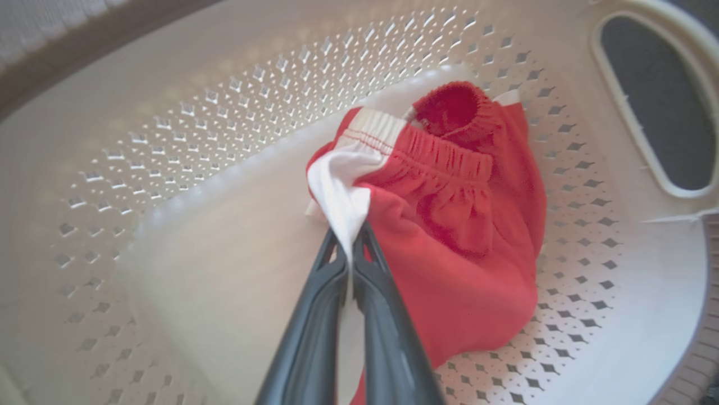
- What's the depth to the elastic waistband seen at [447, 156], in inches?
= 5.0
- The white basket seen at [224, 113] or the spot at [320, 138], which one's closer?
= white basket seen at [224, 113]
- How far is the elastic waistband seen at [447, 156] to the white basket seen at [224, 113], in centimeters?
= 11.5
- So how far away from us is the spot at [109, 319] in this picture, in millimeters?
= 134
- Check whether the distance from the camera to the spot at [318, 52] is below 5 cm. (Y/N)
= N.
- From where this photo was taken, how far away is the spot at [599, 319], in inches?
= 6.0
